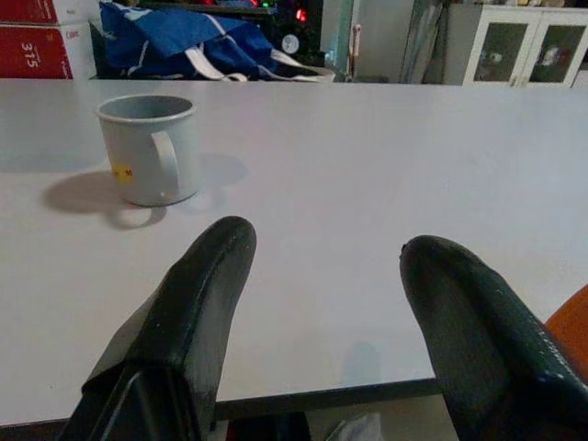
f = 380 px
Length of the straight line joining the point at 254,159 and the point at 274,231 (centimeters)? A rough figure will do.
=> The real-world distance between the point at 254,159 and the point at 274,231 is approximately 15cm.
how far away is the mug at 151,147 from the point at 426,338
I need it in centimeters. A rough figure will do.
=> Taking depth into account, the point at 426,338 and the mug at 151,147 are 26cm apart.
